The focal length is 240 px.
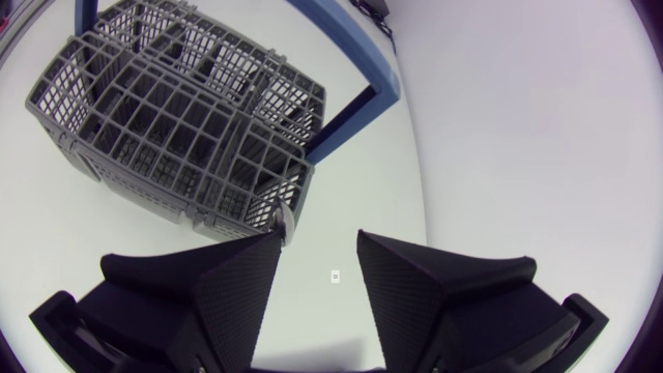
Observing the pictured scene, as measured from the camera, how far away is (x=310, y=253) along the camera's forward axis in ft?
0.947

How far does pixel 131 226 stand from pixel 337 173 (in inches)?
11.34

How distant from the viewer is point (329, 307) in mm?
279

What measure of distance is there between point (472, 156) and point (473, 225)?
0.487ft

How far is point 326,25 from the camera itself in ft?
0.266

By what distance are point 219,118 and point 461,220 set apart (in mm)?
484

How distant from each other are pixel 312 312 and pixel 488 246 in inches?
14.04

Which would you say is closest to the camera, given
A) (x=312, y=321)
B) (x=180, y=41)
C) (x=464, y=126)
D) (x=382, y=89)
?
(x=382, y=89)

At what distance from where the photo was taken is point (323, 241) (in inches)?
12.08

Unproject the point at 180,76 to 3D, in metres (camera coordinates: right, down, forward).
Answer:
(-0.095, -0.067, 0.129)

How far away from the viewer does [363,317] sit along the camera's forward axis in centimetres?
30.5

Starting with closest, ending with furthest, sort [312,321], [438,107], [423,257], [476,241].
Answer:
[423,257], [312,321], [476,241], [438,107]

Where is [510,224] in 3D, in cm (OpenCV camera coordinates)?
(36.0, 9.5, 33.8)

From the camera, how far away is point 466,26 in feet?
1.588

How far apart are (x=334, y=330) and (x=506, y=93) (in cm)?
56.8

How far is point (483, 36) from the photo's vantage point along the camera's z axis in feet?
1.438

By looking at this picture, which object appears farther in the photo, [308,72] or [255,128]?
[308,72]

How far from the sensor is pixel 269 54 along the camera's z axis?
17.9cm

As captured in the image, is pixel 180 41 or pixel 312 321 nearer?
pixel 180 41

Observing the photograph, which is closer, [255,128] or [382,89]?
[382,89]

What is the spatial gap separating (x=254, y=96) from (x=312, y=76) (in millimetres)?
266

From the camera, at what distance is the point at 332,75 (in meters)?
0.432

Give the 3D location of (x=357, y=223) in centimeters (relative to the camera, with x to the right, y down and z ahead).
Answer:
(5.5, 7.5, 35.6)
